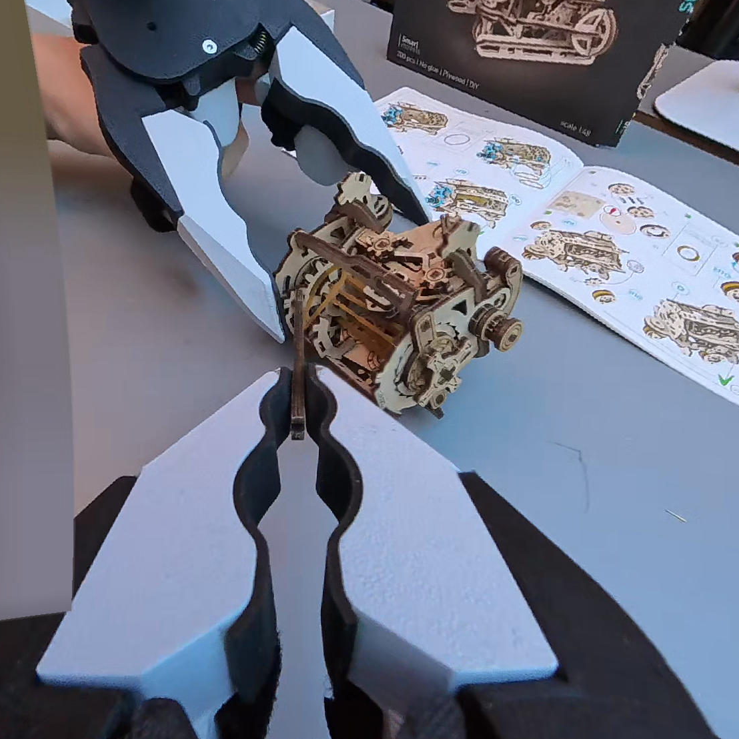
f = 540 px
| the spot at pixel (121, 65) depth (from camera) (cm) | 21 |
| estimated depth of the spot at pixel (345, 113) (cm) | 25 |
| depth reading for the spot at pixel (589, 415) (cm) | 26 |
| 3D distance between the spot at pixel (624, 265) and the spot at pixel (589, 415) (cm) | 11 |
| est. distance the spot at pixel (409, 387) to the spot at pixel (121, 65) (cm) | 17 |
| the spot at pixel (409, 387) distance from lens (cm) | 20 |
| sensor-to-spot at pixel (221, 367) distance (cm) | 24 |
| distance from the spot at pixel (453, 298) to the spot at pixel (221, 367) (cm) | 11 |
